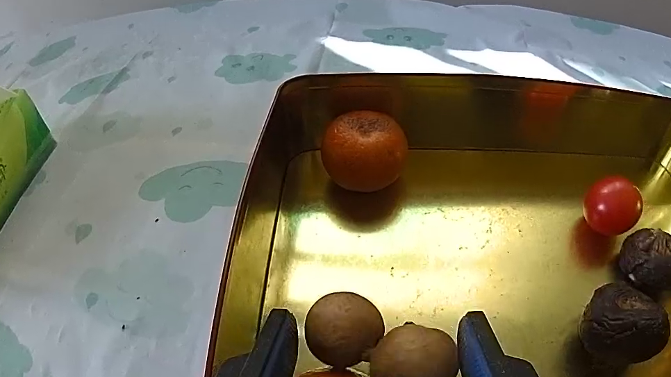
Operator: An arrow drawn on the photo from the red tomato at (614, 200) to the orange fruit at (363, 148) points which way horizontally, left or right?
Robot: left
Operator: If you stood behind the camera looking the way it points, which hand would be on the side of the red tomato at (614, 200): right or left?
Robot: right
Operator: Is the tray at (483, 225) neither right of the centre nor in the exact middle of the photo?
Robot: no
